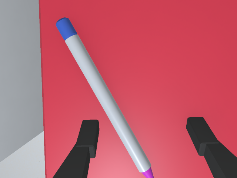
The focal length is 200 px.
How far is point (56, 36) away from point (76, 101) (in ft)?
0.13

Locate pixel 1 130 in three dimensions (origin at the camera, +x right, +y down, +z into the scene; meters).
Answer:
(-0.346, 0.123, 0.598)

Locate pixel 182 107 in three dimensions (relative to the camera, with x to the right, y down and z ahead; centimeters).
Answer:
(3.5, 1.0, 11.0)

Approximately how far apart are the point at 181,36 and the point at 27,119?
0.74 metres

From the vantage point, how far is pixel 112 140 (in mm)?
119

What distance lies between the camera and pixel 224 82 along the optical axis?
0.345ft

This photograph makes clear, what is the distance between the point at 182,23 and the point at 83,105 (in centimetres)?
7.0

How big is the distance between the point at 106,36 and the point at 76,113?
4.8 centimetres

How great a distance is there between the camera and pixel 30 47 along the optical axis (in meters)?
0.73

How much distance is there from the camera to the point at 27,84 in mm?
724

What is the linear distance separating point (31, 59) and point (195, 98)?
732 mm

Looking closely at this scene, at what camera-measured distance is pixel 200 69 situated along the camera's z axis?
106 millimetres

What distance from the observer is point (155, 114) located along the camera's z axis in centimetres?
11.3

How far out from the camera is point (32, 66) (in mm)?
747

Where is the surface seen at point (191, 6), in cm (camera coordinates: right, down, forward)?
(3.7, -4.2, 10.2)

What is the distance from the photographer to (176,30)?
0.10 metres

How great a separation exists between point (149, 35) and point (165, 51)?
0.037 ft

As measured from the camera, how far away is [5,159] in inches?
41.22

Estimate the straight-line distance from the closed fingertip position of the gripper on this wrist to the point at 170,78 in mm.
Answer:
29

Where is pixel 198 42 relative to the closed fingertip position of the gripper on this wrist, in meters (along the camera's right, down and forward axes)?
(0.029, -0.043, -0.004)
